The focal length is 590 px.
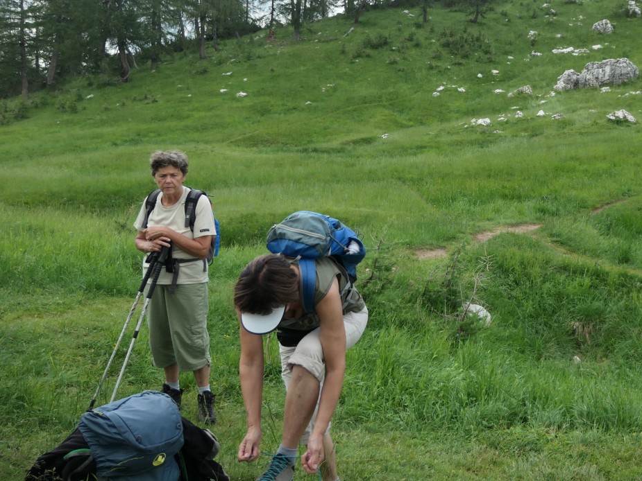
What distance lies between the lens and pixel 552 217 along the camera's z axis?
12.3 m

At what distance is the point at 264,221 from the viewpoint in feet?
37.5

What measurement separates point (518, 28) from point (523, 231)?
34.5 m

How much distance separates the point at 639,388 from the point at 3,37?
47422mm

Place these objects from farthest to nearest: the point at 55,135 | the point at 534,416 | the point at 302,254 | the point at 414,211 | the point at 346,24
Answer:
1. the point at 346,24
2. the point at 55,135
3. the point at 414,211
4. the point at 534,416
5. the point at 302,254

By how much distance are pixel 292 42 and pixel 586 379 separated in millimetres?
39714

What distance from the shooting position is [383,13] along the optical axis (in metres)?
47.7

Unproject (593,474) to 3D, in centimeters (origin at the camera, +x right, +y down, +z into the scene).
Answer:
(182, 156, 392)

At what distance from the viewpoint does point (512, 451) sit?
171 inches

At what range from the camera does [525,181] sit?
14.7 m

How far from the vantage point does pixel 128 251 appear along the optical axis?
357 inches

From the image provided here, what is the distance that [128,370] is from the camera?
5462 millimetres

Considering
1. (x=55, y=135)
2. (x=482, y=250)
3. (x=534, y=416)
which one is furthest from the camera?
(x=55, y=135)

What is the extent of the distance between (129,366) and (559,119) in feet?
69.8

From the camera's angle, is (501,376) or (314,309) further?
(501,376)

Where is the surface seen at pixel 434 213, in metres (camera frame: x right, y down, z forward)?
(2.44, -0.59, 12.69)

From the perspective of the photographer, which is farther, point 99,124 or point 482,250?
point 99,124

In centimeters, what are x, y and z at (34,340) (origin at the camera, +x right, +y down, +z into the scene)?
(-283, 99, 581)

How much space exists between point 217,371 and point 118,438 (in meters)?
2.67

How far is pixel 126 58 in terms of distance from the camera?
134 ft

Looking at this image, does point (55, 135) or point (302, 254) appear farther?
point (55, 135)

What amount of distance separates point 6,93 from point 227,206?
42696mm

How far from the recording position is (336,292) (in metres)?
2.99
